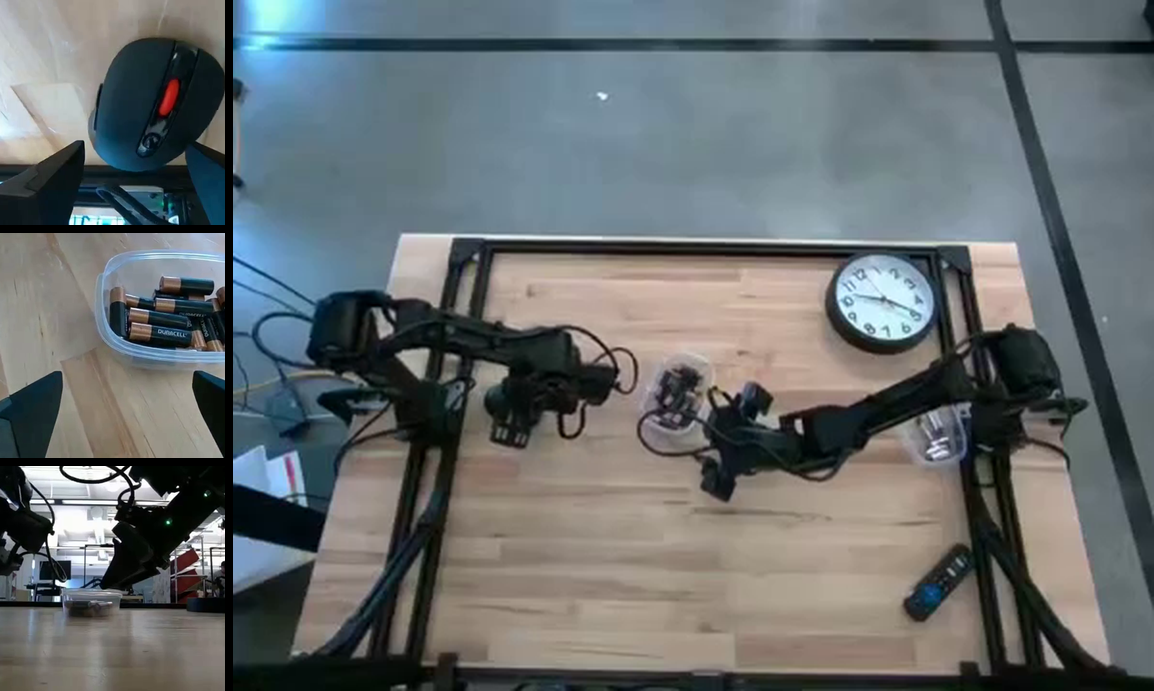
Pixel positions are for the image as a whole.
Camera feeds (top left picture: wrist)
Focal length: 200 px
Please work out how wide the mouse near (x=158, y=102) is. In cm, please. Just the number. 5.6
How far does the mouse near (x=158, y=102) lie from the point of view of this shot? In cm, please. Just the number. 8.8
